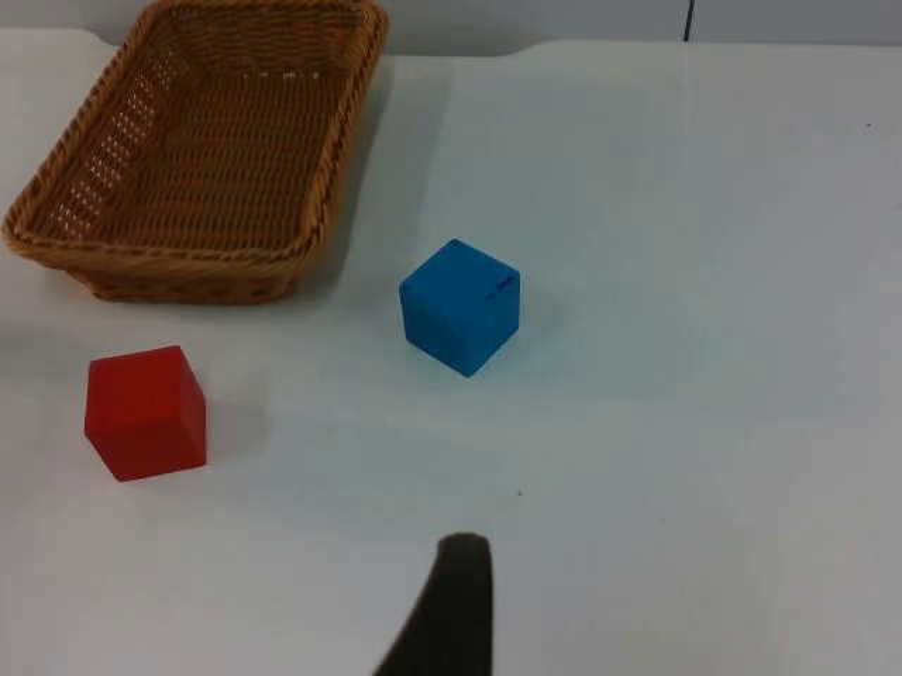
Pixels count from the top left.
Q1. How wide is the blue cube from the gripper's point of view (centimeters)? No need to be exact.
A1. 7 cm

